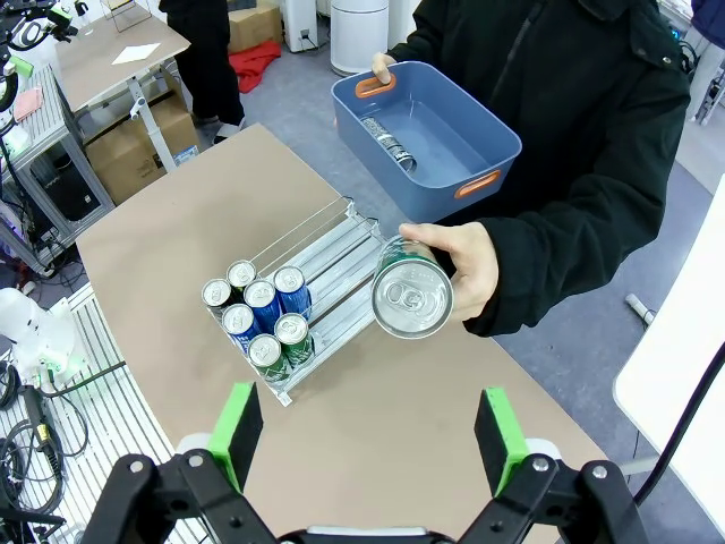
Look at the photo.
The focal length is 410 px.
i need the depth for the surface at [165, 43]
1455 millimeters
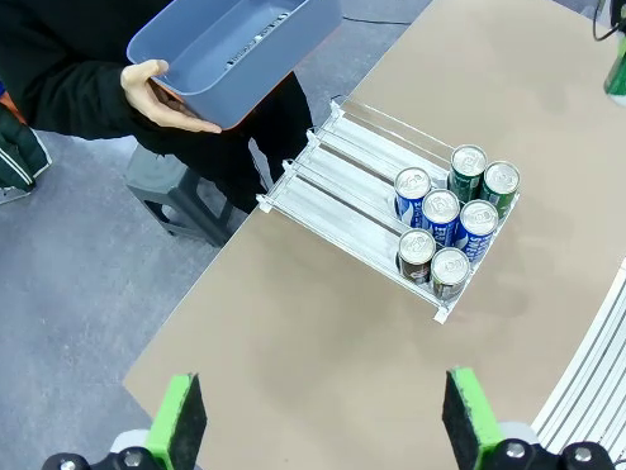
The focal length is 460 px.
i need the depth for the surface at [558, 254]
677 millimeters
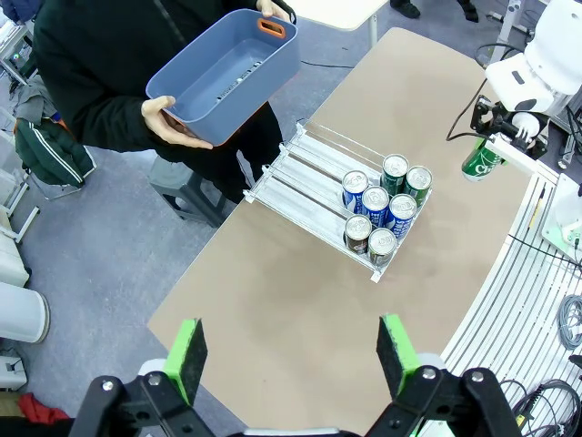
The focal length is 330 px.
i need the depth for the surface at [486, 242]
665 millimeters
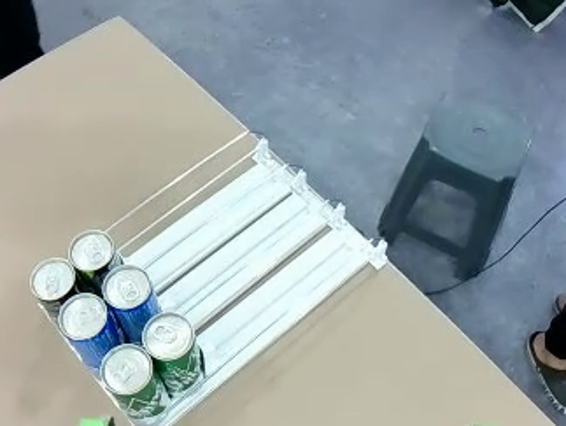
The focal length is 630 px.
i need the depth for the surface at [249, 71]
2245 millimeters
